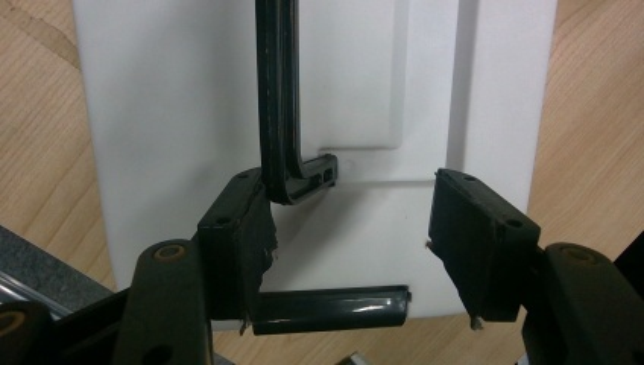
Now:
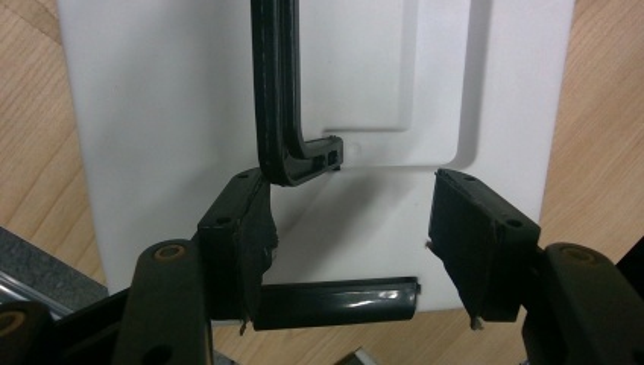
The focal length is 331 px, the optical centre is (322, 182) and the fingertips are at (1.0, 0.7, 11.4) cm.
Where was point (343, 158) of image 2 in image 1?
[337, 175]
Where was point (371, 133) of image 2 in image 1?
[364, 151]
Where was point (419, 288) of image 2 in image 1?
[410, 296]
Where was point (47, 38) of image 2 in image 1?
[65, 62]
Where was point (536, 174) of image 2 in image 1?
[521, 187]
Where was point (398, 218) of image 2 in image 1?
[390, 230]
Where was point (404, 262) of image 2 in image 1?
[396, 271]
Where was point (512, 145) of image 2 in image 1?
[497, 160]
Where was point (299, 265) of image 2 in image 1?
[297, 273]
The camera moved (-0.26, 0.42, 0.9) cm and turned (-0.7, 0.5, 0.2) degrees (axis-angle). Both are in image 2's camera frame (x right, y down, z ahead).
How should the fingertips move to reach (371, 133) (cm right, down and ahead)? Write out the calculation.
In image 1: (364, 151)
Lens distortion: small
Corrected for the turn = (364, 151) rotated by (0.7, -0.5, -0.2) degrees = (361, 147)
Parallax in y = 147 - 133 = 14 px
Pixels from centre = 147 - 182 = -35 px
Depth = (focal length * move down - pixels from centre * move ahead) / parallax = (331 * 0.42 - (-35) * 0.9) / 14 = (139.02 - (-31.5)) / 14 = 170.52 / 14 = 12.2 cm
Right of the camera = (x - centre x) * depth / focal length = (371 - 322) * 12.2 / 331 = 1.8 cm
Down from the camera = (y - centre y) * depth / focal length = (133 - 182) * 12.2 / 331 = -1.8 cm
Offset = (right, down, depth) - fingertips = (1.8, -1.8, 12.2) - (1.0, 0.7, 11.4) = (0.8, -2.5, 0.8) cm
Between the fingers? no
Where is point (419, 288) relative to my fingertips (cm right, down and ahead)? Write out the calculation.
In image 1: (410, 296)
Lens distortion: small
Corrected for the turn = (410, 296) rotated by (0.7, -0.5, -0.2) degrees = (407, 291)
Parallax in x = 407 - 419 = -12 px
Pixels from centre = 407 - 322 = 85 px
Depth = (focal length * move right - pixels from centre * move ahead) / parallax = (331 * (-0.26) - 85 * 0.9) / (-12) = (-86.06 - 76.5) / (-12) = -162.56 / (-12) = 13.5 cm
Right of the camera = (x - centre x) * depth / focal length = (419 - 322) * 13.5 / 331 = 4.0 cm
Down from the camera = (y - centre y) * depth / focal length = (288 - 182) * 13.5 / 331 = 4.3 cm
Offset = (right, down, depth) - fingertips = (4.0, 4.3, 13.5) - (1.0, 0.7, 11.4) = (3.0, 3.6, 2.1) cm
Between the fingers? no
